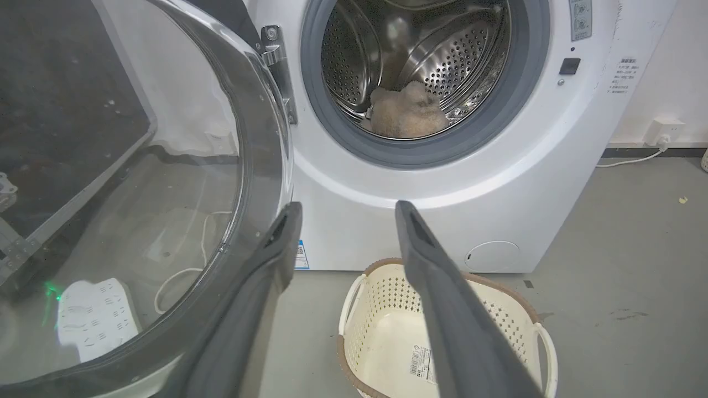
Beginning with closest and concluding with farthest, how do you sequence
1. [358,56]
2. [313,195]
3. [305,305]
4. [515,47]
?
[515,47] < [313,195] < [305,305] < [358,56]

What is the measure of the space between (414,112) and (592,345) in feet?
1.969

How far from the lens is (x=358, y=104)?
0.790 meters

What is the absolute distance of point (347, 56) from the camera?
28.63 inches

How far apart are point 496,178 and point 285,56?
0.403 m

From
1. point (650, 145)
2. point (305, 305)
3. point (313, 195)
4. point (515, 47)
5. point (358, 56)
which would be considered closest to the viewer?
point (515, 47)

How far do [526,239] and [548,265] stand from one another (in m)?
0.204

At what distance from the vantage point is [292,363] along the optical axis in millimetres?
535

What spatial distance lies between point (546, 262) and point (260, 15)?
0.816m

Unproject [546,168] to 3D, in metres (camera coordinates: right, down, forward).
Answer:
(0.324, -0.040, 0.447)

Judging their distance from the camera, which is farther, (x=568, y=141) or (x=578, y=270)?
(x=578, y=270)

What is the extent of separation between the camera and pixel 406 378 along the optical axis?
49.6 centimetres

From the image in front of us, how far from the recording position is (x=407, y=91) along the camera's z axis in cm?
56.8

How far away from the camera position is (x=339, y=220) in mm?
555

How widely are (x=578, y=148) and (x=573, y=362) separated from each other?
41.4 centimetres

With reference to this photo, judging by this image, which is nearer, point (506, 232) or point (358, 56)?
point (506, 232)

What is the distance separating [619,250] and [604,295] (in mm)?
180

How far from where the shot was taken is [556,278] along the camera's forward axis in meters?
0.647

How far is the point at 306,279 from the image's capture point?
68.3 centimetres

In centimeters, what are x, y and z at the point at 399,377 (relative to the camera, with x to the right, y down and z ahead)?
(8.6, 34.7, 49.8)

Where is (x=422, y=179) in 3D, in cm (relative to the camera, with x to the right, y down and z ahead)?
(12.9, -2.3, 50.0)

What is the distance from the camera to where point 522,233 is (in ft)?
1.791
